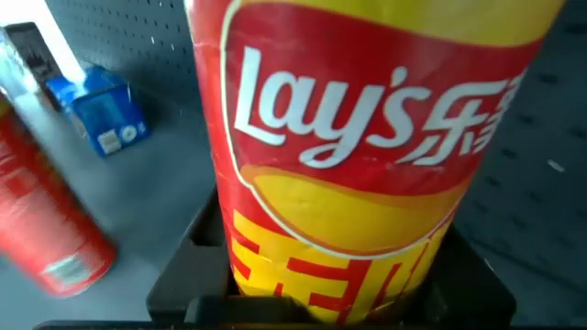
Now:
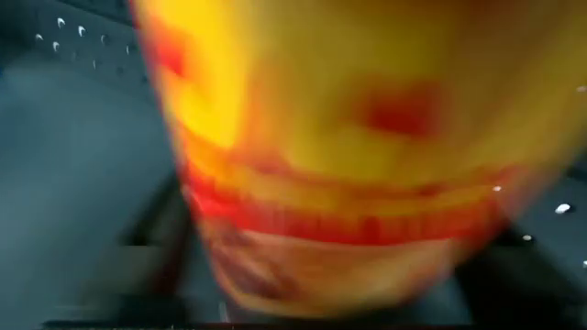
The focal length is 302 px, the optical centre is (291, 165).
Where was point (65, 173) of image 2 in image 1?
[181, 180]
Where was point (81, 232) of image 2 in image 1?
[189, 206]
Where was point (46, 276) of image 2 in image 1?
[177, 222]
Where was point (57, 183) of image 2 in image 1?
[178, 185]
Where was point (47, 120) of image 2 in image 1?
[171, 153]
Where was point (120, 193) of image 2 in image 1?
[206, 191]
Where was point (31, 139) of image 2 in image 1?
[165, 163]
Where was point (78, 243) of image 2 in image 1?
[188, 211]
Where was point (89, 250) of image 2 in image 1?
[193, 214]
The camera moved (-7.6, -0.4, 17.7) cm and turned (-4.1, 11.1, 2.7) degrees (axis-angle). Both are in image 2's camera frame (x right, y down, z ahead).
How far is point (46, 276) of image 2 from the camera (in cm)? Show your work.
Match in image 1: (177, 222)
Lens distortion: small
With the camera's turn undone = (177, 222) rotated by (4.1, -11.1, -2.7) degrees = (109, 212)
Disparity in y = 212 - 276 = -64 px
Pixels from centre = 212 - 165 = 47 px
Depth = (focal length * move down - pixels from centre * move ahead) / disparity = (302 * (-0.4) - 47 * 17.7) / (-64) = (-120.8 - 831.9) / (-64) = -952.7 / (-64) = 14.9 cm
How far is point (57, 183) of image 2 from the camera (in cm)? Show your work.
Match in image 1: (178, 185)
Lens distortion: small
With the camera's turn undone = (178, 185) rotated by (4.1, -11.1, -2.7) degrees = (106, 171)
Disparity in x = 106 - 57 = 49 px
Pixels from centre = 106 - 291 = -185 px
Depth = (focal length * move right - pixels from centre * move ahead) / disparity = (302 * (-7.6) - (-185) * 17.7) / 49 = (-2295.2 - (-3274.5)) / 49 = 979.3 / 49 = 20.0 cm
